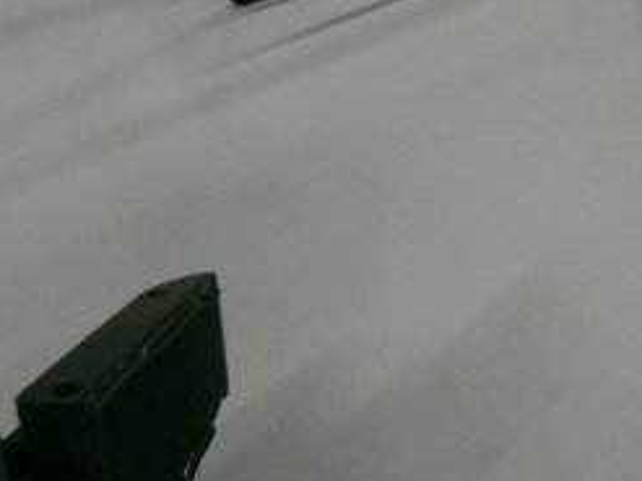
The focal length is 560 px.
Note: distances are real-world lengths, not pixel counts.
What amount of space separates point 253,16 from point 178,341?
0.515ft

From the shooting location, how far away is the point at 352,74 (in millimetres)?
186

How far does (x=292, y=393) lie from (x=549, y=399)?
0.058 metres

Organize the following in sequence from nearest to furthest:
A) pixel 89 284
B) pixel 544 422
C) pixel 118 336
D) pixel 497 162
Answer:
pixel 118 336 → pixel 544 422 → pixel 89 284 → pixel 497 162

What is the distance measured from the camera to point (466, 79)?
18.5 centimetres

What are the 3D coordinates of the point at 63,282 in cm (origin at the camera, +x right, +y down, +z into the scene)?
(-5.9, 1.0, 14.1)

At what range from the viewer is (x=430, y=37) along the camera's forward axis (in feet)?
0.650

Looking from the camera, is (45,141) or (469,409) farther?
(45,141)

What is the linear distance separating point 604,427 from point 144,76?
16.3 cm

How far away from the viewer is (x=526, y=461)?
112mm

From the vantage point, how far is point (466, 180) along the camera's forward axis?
15.9cm

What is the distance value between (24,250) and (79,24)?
0.091m

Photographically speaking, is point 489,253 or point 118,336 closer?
point 118,336

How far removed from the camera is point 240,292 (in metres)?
0.138

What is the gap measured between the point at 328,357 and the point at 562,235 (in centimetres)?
7.3

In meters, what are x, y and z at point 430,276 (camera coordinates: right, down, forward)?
(0.028, 0.009, 0.140)

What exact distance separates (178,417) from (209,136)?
4.27 inches

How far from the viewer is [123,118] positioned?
0.173 m

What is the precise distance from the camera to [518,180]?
159 millimetres

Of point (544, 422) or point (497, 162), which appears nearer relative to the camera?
point (544, 422)

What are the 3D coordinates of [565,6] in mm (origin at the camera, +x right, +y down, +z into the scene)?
(95, -92, 212)

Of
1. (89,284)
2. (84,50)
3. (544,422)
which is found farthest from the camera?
(84,50)

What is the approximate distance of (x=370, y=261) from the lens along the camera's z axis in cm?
14.3
